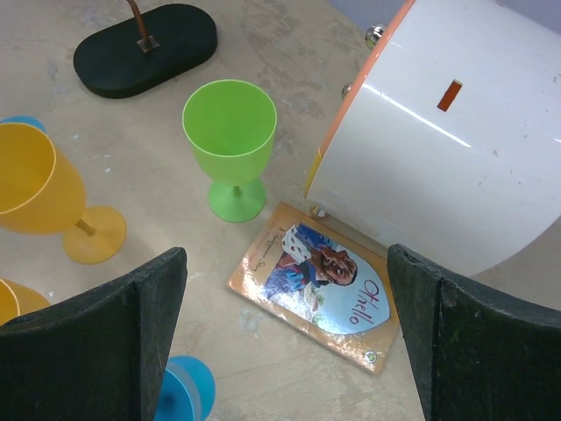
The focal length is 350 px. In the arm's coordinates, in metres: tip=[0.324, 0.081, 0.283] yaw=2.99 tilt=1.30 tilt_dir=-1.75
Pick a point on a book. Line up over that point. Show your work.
Book: at (301, 271)
Going straight down, the gripper lands at: (264, 320)
Gap right in the image ≈ 0.043 m
Gap up in the image ≈ 0.057 m
Image right, in the arm's axes = (cos(yaw), sin(yaw)) = (cos(2.99), sin(2.99)) = (-0.989, 0.151)
Image up, in the arm's axes = (-sin(yaw), cos(yaw)) = (-0.151, -0.989)
Move = gap right · image right + gap up · image up = 0.043 · (-0.989, 0.151) + 0.057 · (-0.151, -0.989) = (-0.051, -0.050) m
Goal = tip + move = (0.324, 0.081) + (-0.051, -0.050) = (0.273, 0.031) m
Length of the move = √((-0.051)² + (-0.050)²) = 0.071 m
Lined up to begin with (within 0.02 m)? 0.071 ≥ 0.02, so no
